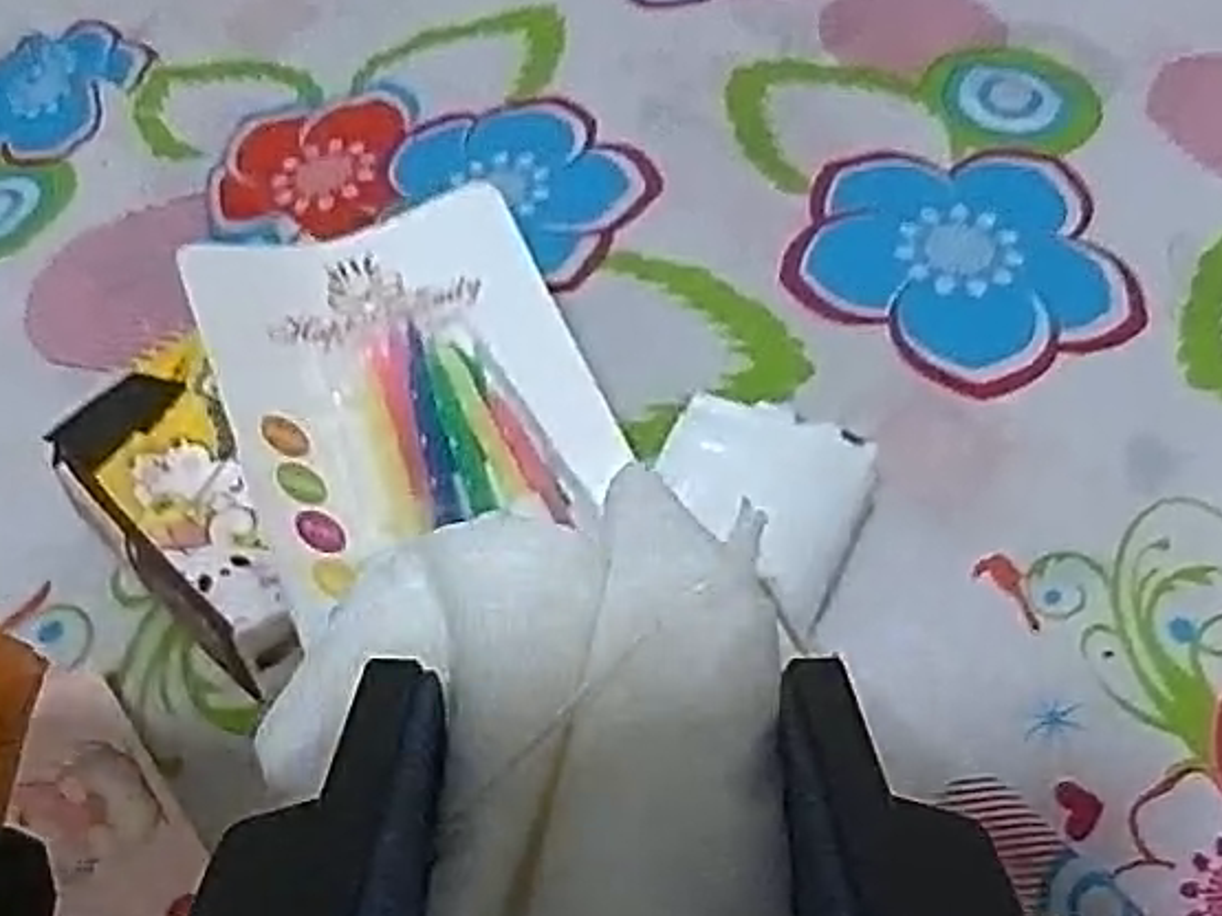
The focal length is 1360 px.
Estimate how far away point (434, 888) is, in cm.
11.1
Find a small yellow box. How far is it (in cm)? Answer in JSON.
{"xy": [172, 505], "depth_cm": 23.9}
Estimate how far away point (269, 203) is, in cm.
33.8
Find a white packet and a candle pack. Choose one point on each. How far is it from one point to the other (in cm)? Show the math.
White packet: pixel (789, 494), depth ≈ 22.6 cm
Candle pack: pixel (415, 373), depth ≈ 24.2 cm
Offset in the image plane ≈ 6.8 cm
Depth offset = 24.2 − 22.6 = 1.6 cm
Total distance = √(offset in the image plane² + depth offset²) = √(6.8² + 1.6²) = 7.0 cm
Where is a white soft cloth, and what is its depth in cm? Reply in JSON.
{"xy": [613, 835], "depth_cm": 11.2}
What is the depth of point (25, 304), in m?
0.325
